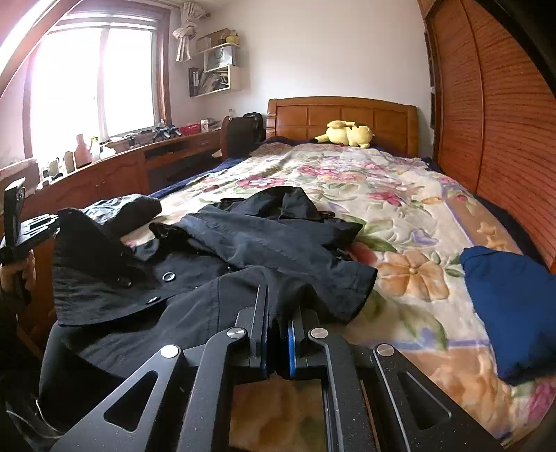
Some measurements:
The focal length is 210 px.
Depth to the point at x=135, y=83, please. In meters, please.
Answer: Approximately 1.241 m.
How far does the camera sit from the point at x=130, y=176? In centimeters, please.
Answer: Its depth is about 112.1 cm.
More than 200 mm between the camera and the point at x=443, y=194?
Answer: yes
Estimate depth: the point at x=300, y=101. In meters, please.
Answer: Maybe 1.716 m.
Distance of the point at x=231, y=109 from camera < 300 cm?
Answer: yes
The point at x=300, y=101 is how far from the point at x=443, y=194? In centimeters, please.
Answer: Around 163.3 cm, point to point.
